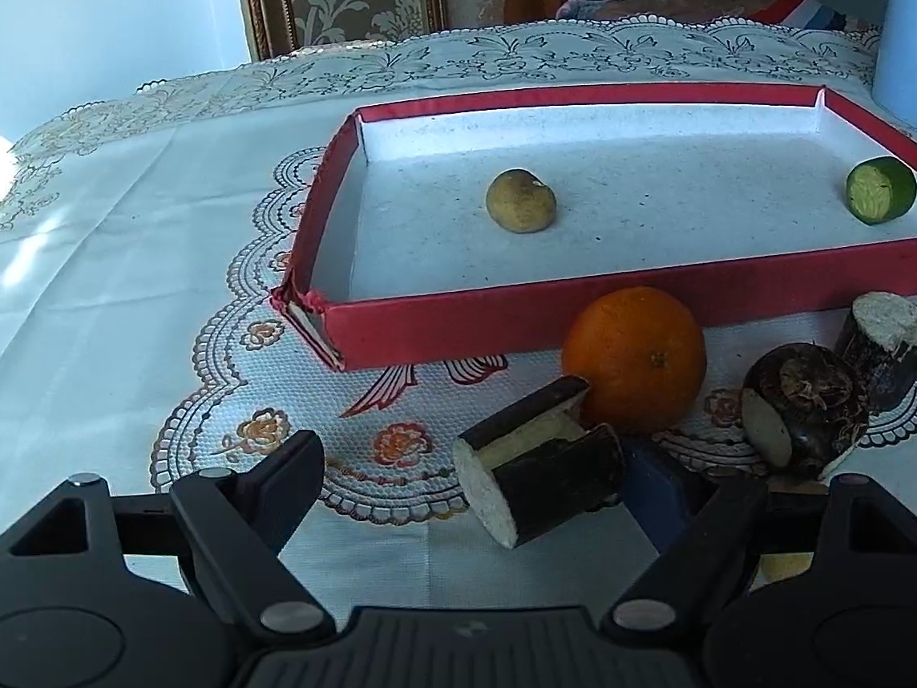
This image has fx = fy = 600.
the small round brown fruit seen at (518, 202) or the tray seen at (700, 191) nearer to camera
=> It's the small round brown fruit.
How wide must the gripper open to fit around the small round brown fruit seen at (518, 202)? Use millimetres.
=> Roughly 30 millimeters.
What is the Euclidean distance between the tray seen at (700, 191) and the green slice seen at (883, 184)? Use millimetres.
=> Straight line: 97 millimeters.
